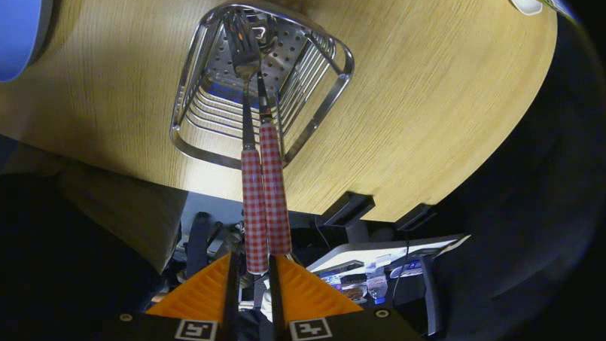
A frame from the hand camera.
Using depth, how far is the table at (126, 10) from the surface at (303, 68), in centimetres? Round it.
16 centimetres
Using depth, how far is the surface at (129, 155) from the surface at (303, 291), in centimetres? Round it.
28 centimetres
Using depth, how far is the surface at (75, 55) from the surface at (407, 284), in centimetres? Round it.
94 centimetres
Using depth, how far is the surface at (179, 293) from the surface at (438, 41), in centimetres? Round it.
28 centimetres
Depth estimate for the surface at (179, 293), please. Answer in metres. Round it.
0.09 metres
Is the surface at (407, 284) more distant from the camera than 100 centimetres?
no
